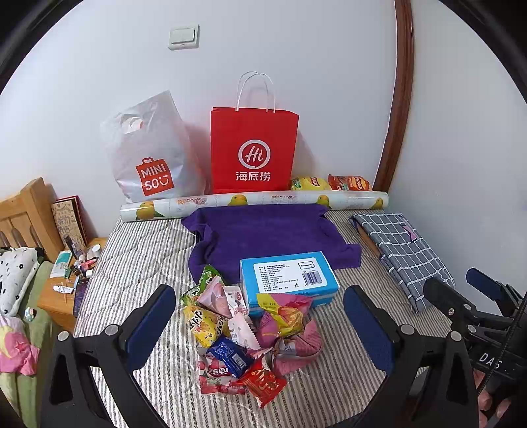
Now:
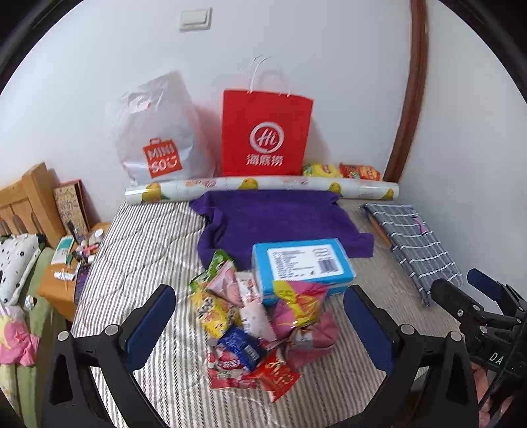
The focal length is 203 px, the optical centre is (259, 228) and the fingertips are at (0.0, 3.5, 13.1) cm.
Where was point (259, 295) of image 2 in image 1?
[246, 308]
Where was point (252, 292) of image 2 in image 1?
[240, 305]
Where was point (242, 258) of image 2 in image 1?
[230, 273]
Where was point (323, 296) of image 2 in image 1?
[307, 307]
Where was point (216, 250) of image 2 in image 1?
[205, 266]
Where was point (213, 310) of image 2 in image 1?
[202, 322]
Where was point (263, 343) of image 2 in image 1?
[250, 352]
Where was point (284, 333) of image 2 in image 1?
[269, 342]
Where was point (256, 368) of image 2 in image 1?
[243, 375]
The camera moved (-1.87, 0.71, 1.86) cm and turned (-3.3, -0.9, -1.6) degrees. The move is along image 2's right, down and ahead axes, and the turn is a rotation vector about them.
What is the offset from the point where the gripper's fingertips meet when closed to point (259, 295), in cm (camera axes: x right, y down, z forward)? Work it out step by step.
Same point in image 1: (246, 308)
Lens distortion: small
Corrected for the turn = (246, 308) rotated by (3.3, 0.9, 1.6) degrees = (247, 294)
Shift in x = 247 - 259 = -12 px
Pixels from centre = 247 - 259 = -12 px
Depth = (focal length * move right - pixels from centre * move ahead) / shift = (203 * (-1.87) - (-12) * 1.86) / (-12) = (-379.61 - (-22.32)) / (-12) = -357.29 / (-12) = 29.8 cm
Right of the camera ~ -0.1 cm
Down from the camera ~ 10.2 cm
Offset = (right, down, depth) - fingertips = (-0.1, 10.2, 29.8) - (0.0, 3.5, 13.1) = (-0.1, 6.7, 16.7) cm
Is that point where the fingertips would close? no
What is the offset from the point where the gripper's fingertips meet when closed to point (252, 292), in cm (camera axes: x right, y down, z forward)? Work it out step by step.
Same point in image 1: (240, 305)
Lens distortion: too large to triangulate
Estimated depth ~ 29.0 cm
Right of the camera ~ -1.1 cm
Down from the camera ~ 9.5 cm
Offset = (right, down, depth) - fingertips = (-1.1, 9.5, 29.0) - (0.0, 3.5, 13.1) = (-1.1, 6.0, 15.9) cm
Is that point where the fingertips would close? no
